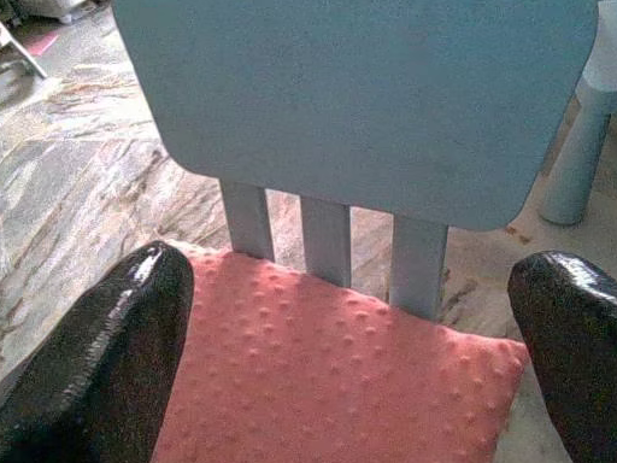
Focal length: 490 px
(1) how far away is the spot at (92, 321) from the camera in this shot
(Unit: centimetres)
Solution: 7.0
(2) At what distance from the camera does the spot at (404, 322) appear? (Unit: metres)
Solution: 0.442
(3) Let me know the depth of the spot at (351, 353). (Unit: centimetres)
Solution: 42.3
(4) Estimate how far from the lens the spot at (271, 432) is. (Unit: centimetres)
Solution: 39.6
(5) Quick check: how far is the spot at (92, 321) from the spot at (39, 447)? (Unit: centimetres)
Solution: 1.8
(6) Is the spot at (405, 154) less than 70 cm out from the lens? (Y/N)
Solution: Y
